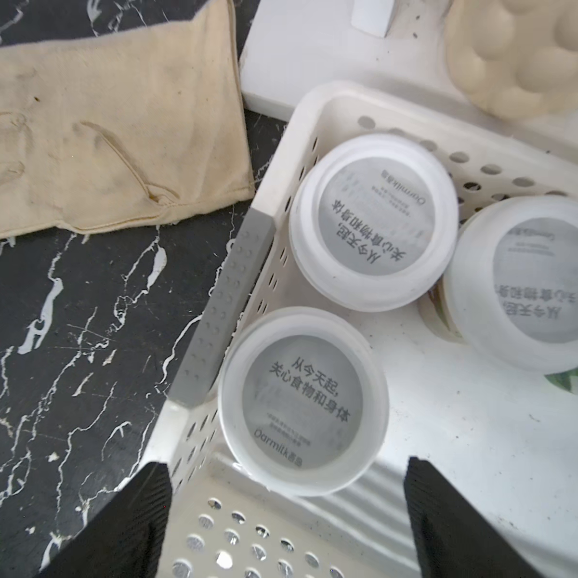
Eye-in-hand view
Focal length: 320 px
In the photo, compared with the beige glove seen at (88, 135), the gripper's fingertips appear lower.
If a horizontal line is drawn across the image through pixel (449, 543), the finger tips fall above it.
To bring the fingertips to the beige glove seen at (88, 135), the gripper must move 140 mm left, 79 mm up and 181 mm forward.
